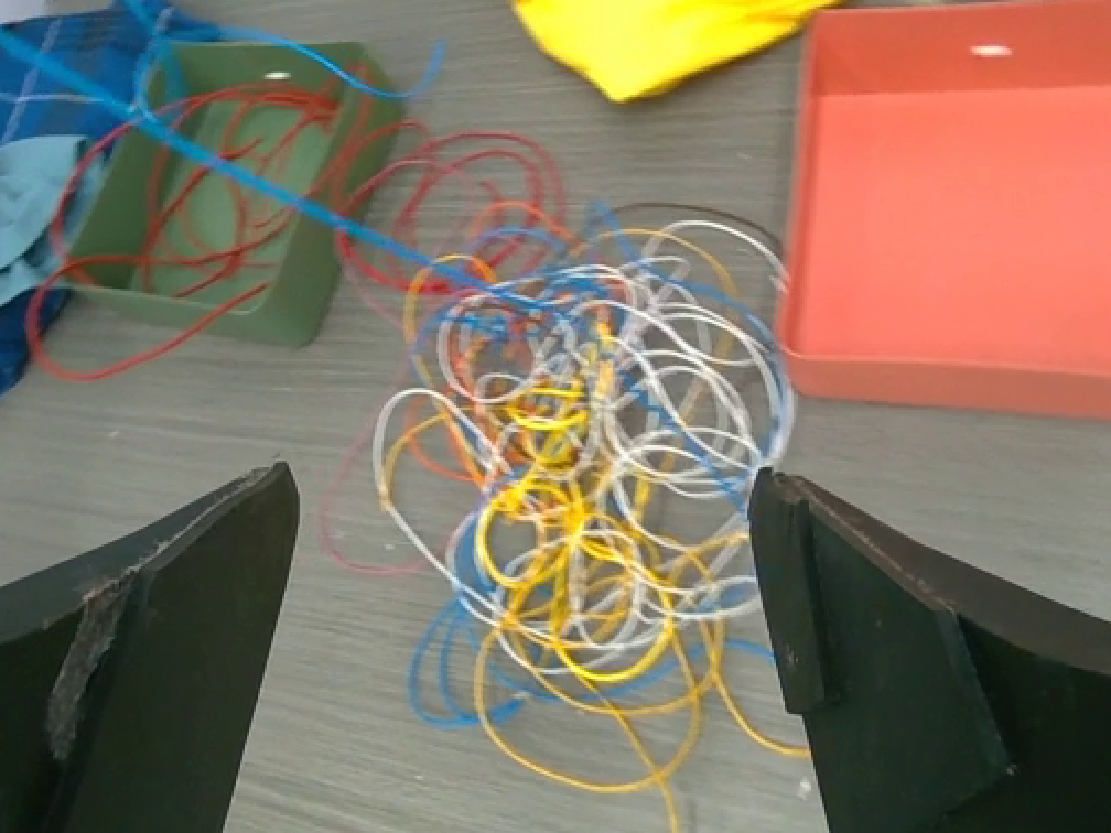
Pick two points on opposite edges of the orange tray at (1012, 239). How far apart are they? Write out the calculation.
Physical size ~ 20.5 cm
Opposite edges: (990, 4), (1012, 411)
Apparent size = sqrt((1012 - 990)**2 + (411 - 4)**2) = 408 px
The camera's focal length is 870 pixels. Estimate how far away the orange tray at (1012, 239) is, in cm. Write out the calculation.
Distance = focal length * physical size / apparent size = 870 * 20.5 / 408 = 43.7 cm
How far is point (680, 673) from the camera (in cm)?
42.6
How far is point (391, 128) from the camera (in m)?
0.61
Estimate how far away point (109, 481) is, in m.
0.58
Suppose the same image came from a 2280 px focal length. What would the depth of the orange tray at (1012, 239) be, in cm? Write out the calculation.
Distance = focal length * physical size / apparent size = 2280 * 20.5 / 408 = 114.6 cm
